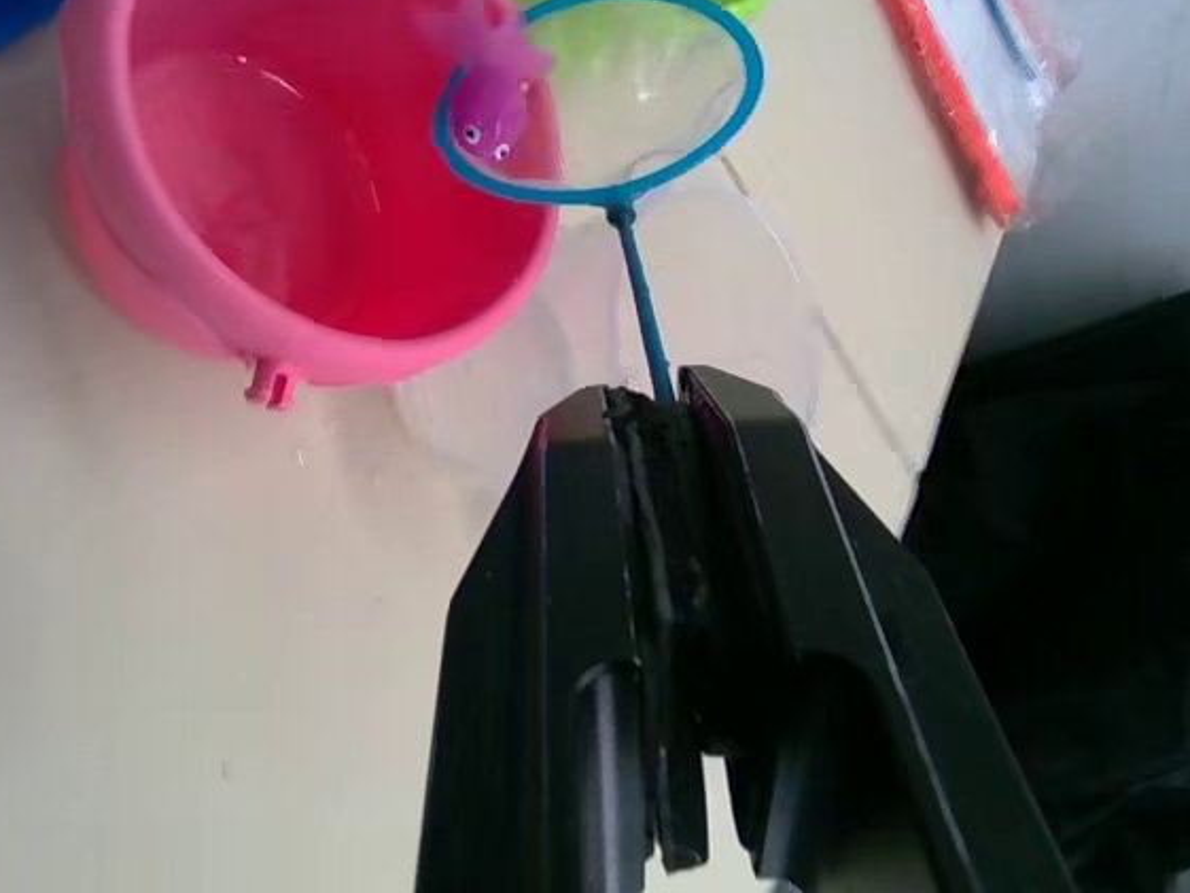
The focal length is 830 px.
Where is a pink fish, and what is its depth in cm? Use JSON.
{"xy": [497, 56], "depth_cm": 19.4}
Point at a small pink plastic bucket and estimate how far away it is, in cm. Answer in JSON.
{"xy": [268, 208], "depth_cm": 23.4}
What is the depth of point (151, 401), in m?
0.221
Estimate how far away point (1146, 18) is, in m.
0.657
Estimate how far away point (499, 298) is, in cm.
19.7
